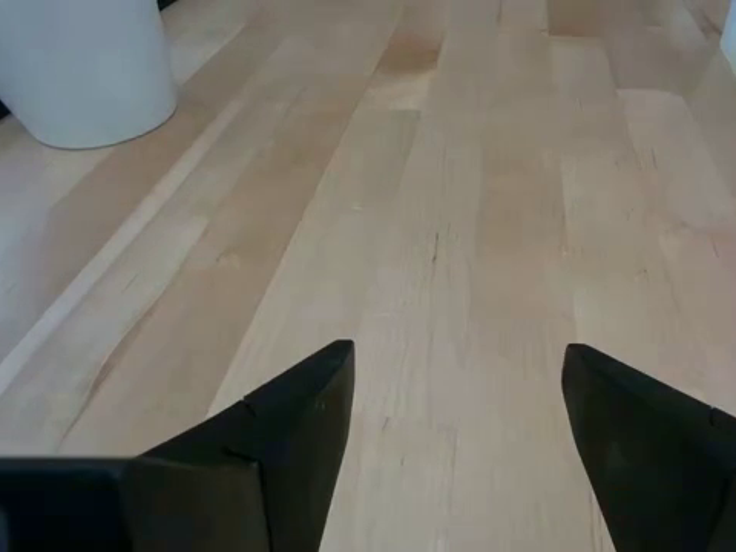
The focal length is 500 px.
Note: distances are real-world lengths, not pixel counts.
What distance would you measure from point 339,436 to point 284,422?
26mm

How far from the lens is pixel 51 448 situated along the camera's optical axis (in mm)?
189

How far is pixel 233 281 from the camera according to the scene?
24.4 cm

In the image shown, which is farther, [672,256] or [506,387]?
[672,256]

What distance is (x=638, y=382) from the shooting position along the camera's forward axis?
79 mm

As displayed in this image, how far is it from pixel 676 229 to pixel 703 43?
0.286 m

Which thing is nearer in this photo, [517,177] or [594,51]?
[517,177]

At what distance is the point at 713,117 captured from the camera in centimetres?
32.7

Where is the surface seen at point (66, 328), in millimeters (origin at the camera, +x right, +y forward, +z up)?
(-131, 230, -23)

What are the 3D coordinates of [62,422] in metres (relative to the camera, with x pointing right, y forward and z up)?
(-0.114, 0.197, -0.055)

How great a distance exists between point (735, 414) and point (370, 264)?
16.6cm

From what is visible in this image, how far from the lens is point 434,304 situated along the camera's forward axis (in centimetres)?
22.4

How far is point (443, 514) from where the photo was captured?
160 millimetres

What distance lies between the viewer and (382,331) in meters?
0.215

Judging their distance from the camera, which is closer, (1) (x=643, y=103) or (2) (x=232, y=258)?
(2) (x=232, y=258)

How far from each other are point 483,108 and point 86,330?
280mm

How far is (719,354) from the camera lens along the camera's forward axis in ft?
0.632

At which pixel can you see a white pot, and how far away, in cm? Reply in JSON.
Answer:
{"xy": [60, 69], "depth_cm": 29.8}
